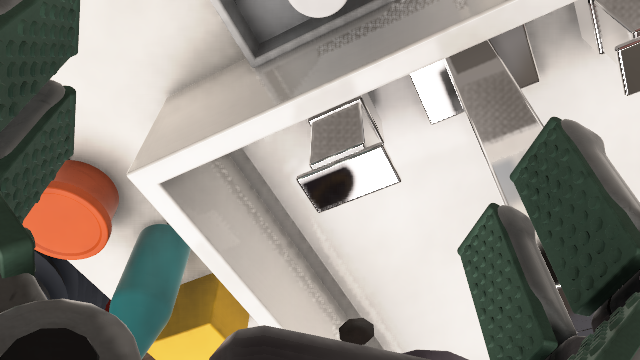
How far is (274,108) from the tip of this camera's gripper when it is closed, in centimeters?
15.7

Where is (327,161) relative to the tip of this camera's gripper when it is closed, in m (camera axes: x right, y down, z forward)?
(0.008, 0.001, 0.173)

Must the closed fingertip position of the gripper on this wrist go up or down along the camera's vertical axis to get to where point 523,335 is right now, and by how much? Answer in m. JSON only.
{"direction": "down", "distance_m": 0.047}

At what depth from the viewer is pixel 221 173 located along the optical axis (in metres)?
0.40

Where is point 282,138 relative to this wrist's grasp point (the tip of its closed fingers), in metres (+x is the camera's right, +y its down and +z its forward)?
(-0.025, -0.020, 0.272)

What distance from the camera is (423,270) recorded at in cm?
49.1

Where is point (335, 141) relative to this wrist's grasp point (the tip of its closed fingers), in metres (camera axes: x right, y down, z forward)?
(0.013, -0.011, 0.180)

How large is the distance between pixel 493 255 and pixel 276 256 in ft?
1.02

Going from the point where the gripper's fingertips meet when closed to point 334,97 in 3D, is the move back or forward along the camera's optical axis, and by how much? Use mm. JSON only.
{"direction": "forward", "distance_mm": 148}

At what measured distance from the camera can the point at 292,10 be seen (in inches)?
13.84

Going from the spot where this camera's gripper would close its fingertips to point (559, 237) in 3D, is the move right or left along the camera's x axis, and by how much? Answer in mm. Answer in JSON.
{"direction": "right", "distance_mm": 57}

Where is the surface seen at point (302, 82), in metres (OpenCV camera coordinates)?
(-0.010, -0.054, 0.295)

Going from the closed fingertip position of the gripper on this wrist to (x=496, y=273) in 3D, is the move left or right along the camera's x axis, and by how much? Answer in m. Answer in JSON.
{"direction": "right", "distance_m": 0.049}

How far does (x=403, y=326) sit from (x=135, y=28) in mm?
375

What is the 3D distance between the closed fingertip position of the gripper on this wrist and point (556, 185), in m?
0.06

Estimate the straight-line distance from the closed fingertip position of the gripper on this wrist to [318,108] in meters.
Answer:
0.15

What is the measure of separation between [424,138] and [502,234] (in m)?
0.27

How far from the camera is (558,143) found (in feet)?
0.41

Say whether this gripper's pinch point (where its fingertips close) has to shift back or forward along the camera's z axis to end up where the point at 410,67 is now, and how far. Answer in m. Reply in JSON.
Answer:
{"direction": "forward", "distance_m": 0.137}

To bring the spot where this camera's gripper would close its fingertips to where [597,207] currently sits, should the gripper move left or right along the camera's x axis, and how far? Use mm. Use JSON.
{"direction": "right", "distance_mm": 61}
